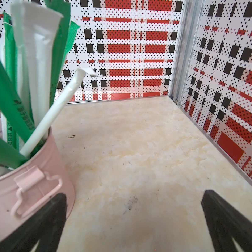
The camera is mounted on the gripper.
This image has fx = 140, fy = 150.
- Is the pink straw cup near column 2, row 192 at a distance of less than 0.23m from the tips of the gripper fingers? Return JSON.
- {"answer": true}
